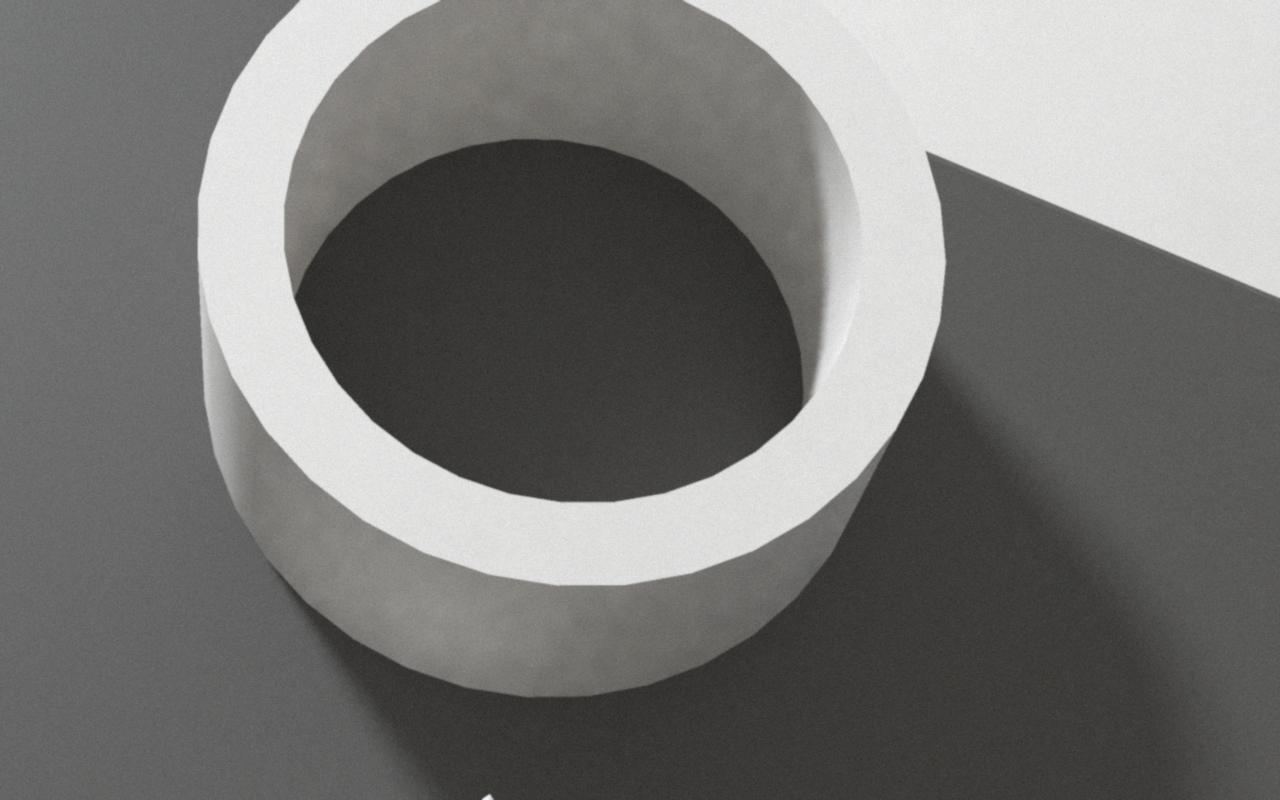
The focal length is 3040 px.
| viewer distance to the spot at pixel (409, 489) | 38.1 centimetres. |
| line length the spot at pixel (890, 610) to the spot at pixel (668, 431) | 4.1 centimetres. |
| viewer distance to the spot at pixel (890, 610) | 43.4 centimetres. |
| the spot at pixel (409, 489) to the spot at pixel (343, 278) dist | 7.0 centimetres. |
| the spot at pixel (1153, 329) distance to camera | 45.5 centimetres. |
